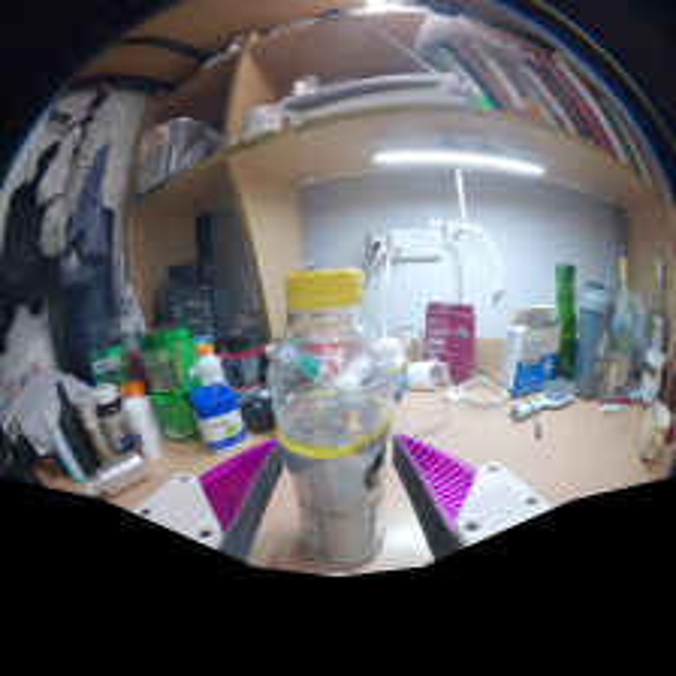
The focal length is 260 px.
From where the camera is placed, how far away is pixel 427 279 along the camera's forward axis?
0.643 m

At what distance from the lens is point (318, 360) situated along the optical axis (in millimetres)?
116

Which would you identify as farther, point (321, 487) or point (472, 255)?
point (472, 255)

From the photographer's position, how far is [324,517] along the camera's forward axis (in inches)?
5.60

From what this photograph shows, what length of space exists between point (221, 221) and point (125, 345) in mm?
471

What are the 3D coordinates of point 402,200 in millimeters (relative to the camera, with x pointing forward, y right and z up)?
(594, 161, 345)

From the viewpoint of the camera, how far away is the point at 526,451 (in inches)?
10.45

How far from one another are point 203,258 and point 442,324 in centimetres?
70.9

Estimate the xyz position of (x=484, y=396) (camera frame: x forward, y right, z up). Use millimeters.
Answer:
(431, 270, -113)

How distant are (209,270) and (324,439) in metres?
0.598

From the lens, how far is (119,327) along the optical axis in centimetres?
45.4

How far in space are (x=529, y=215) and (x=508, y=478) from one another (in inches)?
28.75

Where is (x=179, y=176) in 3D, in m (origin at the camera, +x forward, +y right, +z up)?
(0.392, -0.334, 0.333)

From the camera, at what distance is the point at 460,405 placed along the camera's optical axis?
1.388 ft

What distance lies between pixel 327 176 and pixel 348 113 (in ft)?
0.883

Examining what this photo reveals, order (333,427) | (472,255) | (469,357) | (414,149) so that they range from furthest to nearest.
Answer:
(472,255) > (469,357) > (414,149) > (333,427)

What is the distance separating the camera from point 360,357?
0.394 ft

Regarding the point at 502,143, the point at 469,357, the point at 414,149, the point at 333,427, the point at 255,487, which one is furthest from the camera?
the point at 469,357

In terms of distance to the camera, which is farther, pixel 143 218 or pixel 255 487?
pixel 143 218

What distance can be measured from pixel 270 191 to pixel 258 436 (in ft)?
1.522

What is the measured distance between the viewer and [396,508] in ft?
0.745

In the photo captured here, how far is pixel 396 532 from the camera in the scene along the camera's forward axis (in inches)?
7.65

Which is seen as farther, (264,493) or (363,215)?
(363,215)
